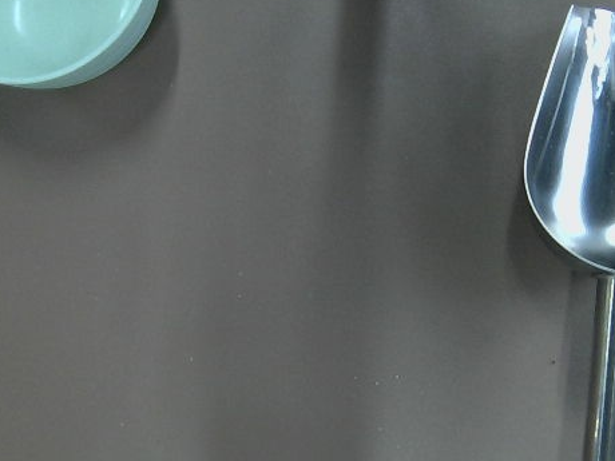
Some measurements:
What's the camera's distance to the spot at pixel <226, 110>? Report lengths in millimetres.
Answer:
Roughly 353 millimeters.
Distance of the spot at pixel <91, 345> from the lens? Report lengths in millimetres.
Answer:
The depth is 349 millimeters.
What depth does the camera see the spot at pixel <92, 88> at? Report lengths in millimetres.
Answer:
Maybe 364 millimeters.
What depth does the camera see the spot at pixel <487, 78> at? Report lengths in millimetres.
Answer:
It's 336 millimeters away.
